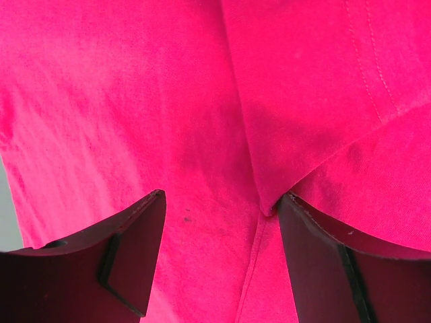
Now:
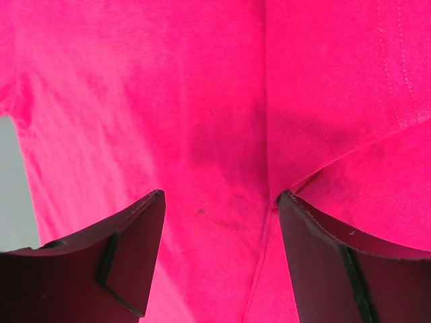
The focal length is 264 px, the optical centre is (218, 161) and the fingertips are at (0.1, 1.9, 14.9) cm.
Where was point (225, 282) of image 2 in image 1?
[214, 292]
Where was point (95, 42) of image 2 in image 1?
[75, 54]
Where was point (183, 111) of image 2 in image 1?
[165, 121]
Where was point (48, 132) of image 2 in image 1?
[31, 146]
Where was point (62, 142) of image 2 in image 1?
[45, 155]
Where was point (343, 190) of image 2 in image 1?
[325, 192]
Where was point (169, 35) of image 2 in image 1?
[148, 45]
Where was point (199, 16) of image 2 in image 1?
[176, 27]
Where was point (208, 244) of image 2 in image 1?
[195, 253]
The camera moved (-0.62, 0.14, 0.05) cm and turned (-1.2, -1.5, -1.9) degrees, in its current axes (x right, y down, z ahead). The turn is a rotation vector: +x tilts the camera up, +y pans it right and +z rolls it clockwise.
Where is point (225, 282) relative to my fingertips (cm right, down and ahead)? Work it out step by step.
Same point in image 1: (214, 292)
Lens distortion: small
Without the rotation = (214, 292) rotated by (1.2, 1.5, 1.9) degrees = (217, 285)
Parallax in x = 217 - 225 = -8 px, too small to triangulate
Estimated depth ≈ 19.1 cm
Right of the camera = (x - centre x) * depth / focal length = (225 - 218) * 19.1 / 264 = 0.5 cm
Down from the camera = (y - centre y) * depth / focal length = (282 - 161) * 19.1 / 264 = 8.8 cm
Offset = (right, down, depth) - fingertips = (0.5, 8.8, 19.1) - (0.1, 1.9, 14.9) = (0.4, 6.9, 4.2) cm
Would the fingertips close on that exact spot? no
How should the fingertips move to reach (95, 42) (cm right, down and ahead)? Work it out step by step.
Same point in image 1: (75, 54)
Lens distortion: small
Without the rotation = (75, 54) rotated by (1.2, 1.5, 1.9) degrees = (86, 44)
Parallax in x = 86 - 95 = -9 px, too small to triangulate
Estimated depth ≈ 17.7 cm
Right of the camera ≈ -8.4 cm
Down from the camera ≈ -8.2 cm
Offset = (right, down, depth) - fingertips = (-8.4, -8.2, 17.7) - (0.1, 1.9, 14.9) = (-8.5, -10.1, 2.8) cm
Would the fingertips close on that exact spot? no
